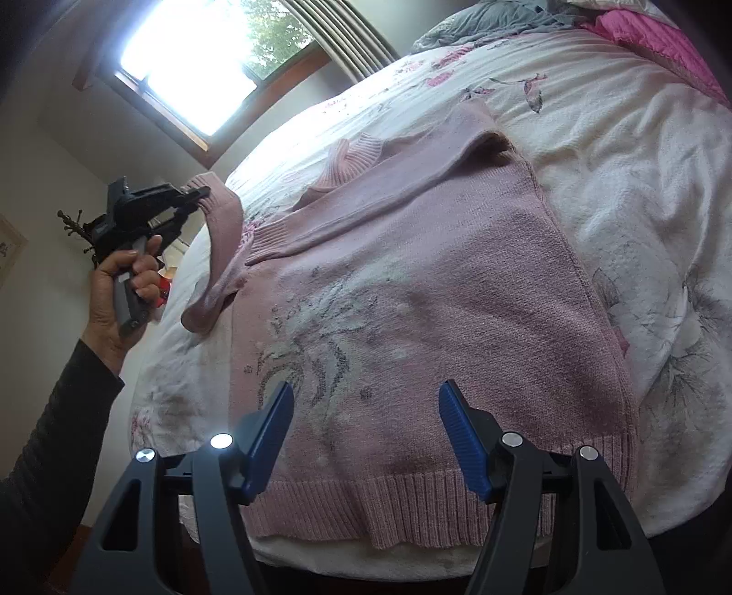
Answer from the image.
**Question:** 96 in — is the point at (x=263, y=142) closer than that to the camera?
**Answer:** Yes.

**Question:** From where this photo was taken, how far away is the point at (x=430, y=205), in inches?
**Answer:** 11.6

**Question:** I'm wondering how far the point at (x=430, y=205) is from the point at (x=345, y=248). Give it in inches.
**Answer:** 4.8

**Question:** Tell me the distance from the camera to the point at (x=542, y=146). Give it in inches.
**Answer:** 9.1

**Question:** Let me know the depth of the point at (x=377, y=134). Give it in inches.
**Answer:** 19.1

